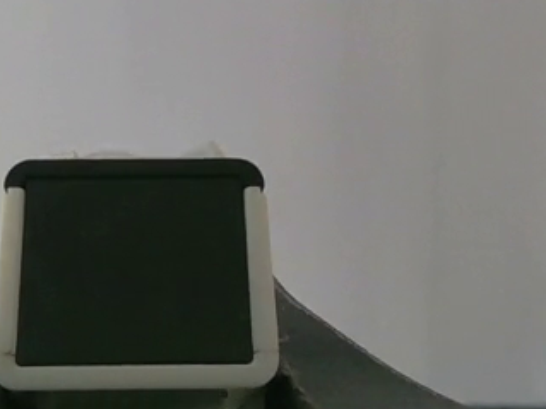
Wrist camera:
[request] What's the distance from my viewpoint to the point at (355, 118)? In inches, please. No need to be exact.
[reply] Roughly 26 in from the viewpoint.
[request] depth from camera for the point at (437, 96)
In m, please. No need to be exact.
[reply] Roughly 0.66 m from the viewpoint.
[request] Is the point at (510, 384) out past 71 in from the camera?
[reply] Nope
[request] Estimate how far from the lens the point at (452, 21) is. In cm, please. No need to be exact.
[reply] Depth: 64 cm.
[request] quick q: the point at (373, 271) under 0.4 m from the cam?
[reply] Nope
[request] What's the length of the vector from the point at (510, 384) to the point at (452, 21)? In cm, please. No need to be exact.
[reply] roughly 34 cm
